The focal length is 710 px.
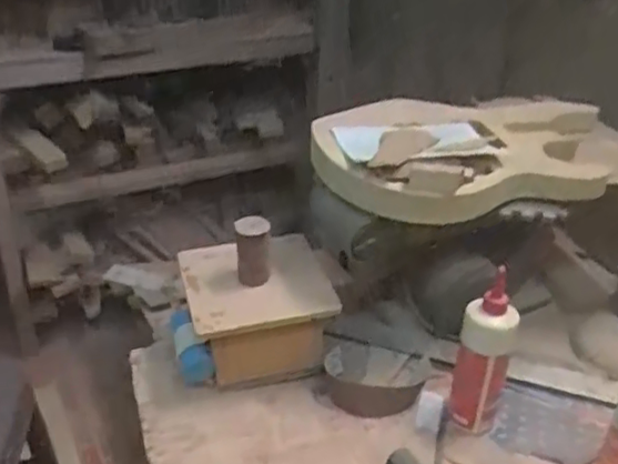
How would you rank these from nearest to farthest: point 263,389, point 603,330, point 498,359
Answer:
point 498,359
point 263,389
point 603,330

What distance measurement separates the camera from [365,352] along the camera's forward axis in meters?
1.094

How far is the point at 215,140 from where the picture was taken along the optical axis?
209.1 cm

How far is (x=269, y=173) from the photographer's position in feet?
7.244

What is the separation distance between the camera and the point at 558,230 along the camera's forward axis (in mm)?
1314

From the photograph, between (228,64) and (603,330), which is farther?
(228,64)

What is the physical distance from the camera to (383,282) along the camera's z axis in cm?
115.2

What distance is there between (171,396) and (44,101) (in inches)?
35.86

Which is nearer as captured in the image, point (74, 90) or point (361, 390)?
point (361, 390)

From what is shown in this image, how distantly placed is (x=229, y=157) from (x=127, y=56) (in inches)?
21.62

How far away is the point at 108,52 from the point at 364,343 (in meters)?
0.990

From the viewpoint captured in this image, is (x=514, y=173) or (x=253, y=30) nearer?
(x=514, y=173)

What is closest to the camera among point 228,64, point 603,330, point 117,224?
point 603,330

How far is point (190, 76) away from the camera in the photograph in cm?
181.0

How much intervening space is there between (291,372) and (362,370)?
105mm

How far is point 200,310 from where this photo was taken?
3.199 ft

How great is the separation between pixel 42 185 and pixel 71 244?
23.9cm

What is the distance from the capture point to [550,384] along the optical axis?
1.050 metres

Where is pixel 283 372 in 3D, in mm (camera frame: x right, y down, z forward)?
(-37, 205, 1036)

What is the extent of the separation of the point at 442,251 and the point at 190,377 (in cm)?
41.9

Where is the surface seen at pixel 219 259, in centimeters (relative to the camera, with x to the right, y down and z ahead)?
(-13.1, 4.0, 103.2)

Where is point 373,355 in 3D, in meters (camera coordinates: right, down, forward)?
(0.098, 0.189, 1.088)

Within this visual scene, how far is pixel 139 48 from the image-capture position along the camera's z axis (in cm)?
167.3
